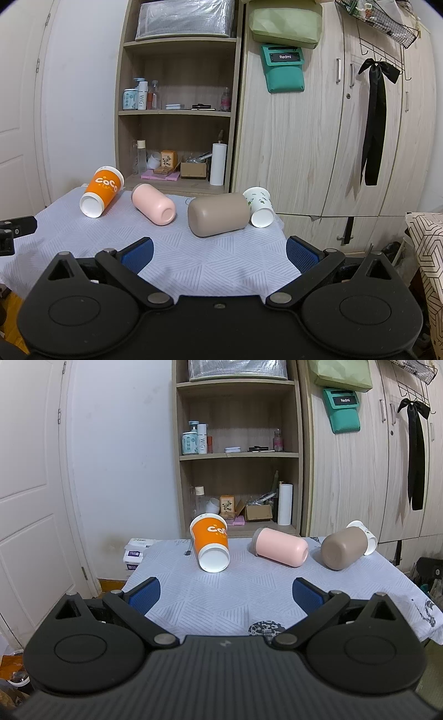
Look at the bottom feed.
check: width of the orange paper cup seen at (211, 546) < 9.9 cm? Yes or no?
yes

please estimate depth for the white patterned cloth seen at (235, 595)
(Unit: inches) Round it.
approx. 13 in

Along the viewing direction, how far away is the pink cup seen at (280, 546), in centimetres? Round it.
approx. 41 cm

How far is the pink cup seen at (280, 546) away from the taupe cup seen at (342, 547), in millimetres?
approx. 129 mm

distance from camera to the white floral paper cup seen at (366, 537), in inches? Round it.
approx. 15 in

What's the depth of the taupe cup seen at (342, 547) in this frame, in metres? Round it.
approx. 0.36 m

